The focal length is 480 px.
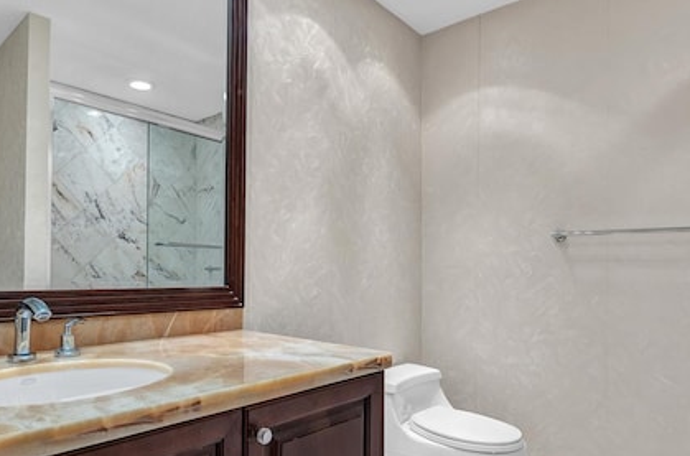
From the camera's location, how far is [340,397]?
1.06 m

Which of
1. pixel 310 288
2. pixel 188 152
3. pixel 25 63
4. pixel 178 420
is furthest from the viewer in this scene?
pixel 310 288

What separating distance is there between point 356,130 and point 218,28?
784mm

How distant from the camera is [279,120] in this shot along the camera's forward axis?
185 cm

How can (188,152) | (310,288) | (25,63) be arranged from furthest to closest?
(310,288) > (188,152) > (25,63)

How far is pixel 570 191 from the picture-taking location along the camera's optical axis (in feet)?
7.51

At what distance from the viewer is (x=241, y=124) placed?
167cm

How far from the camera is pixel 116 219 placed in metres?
1.31

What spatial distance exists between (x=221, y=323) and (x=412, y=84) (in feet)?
5.60

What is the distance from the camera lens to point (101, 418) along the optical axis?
2.04ft

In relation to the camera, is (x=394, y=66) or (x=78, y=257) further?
(x=394, y=66)

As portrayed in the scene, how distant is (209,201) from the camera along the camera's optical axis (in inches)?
62.1

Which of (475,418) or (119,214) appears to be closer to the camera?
(119,214)

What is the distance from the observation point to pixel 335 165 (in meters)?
2.10

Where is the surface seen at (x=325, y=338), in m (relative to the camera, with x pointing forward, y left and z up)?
(1.96, 0.09, -0.46)

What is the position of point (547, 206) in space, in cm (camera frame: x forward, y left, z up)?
(234, -89, 8)

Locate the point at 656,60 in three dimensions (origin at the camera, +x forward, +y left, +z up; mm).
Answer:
(2161, -1205, 649)

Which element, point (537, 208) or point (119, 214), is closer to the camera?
point (119, 214)

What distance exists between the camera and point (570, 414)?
2.21 m

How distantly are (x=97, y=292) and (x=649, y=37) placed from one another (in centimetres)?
229

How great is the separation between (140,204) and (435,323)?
1.71 meters

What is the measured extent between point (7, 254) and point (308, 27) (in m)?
1.44

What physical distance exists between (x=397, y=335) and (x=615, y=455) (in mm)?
1003
